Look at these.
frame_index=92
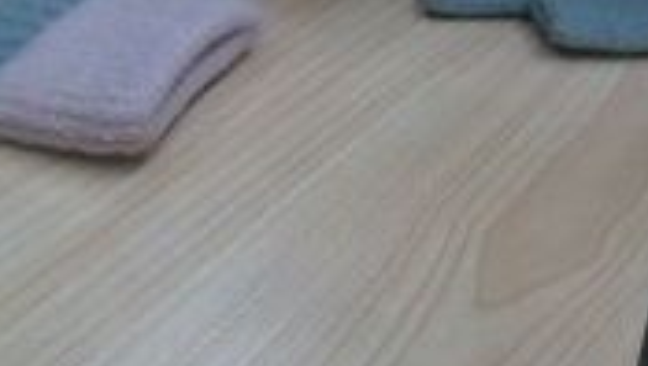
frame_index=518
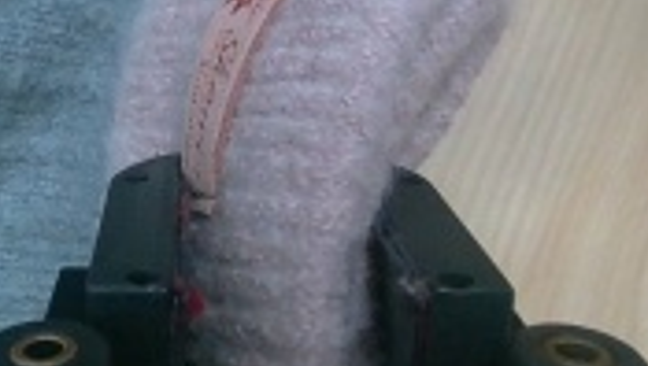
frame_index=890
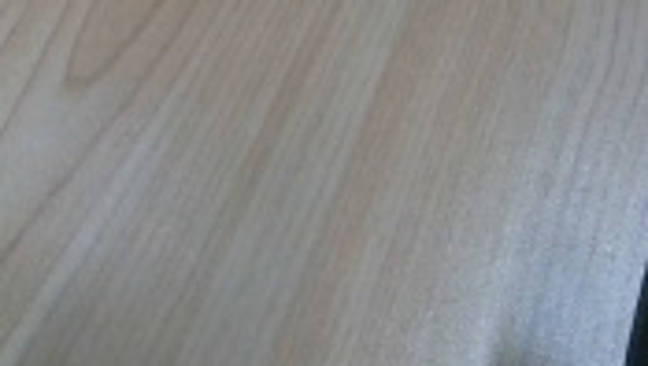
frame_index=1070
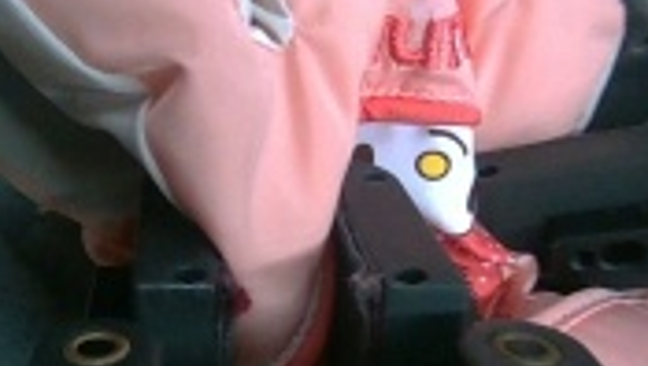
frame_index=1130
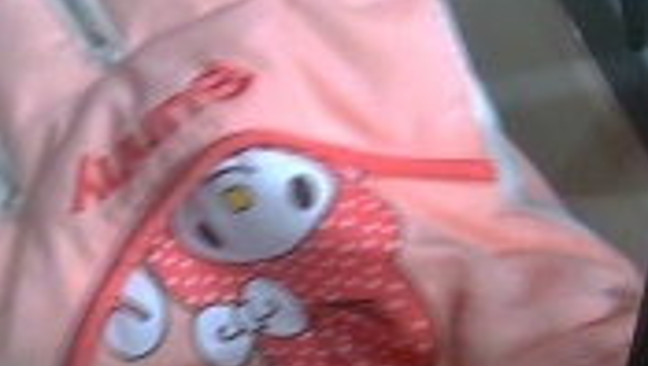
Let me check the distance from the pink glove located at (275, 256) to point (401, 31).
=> 36 mm
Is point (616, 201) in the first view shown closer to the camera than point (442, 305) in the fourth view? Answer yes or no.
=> no
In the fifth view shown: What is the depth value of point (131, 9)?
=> 123 mm
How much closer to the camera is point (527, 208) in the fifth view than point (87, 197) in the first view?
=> 75 mm
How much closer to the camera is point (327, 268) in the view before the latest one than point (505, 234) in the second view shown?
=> 158 mm
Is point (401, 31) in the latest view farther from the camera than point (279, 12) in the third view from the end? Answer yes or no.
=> no
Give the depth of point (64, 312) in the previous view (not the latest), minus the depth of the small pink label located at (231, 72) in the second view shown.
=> 71 mm
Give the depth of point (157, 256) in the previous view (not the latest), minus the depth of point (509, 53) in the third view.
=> -58 mm
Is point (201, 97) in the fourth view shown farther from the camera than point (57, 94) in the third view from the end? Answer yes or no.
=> no
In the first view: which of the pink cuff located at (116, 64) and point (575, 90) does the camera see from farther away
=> point (575, 90)
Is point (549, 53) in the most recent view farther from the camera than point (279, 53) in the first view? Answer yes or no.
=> no
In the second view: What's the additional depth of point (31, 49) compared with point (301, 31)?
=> 26 mm
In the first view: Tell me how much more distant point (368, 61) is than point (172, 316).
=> 89 mm
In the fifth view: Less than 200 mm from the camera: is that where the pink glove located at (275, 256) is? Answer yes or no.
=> yes
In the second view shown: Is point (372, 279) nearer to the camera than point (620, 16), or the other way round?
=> point (372, 279)
